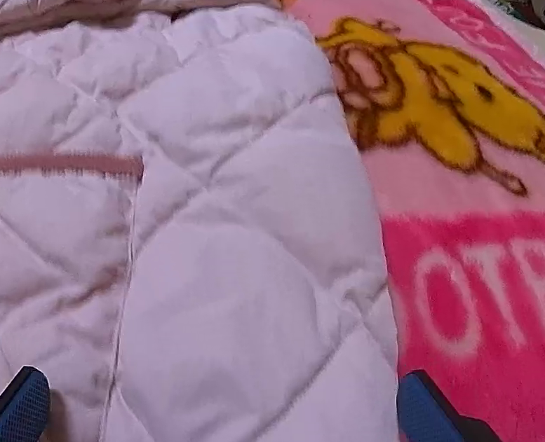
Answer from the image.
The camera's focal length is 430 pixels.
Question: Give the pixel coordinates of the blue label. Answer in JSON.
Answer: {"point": null}

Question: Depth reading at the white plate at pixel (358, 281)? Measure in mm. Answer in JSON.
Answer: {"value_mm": null}

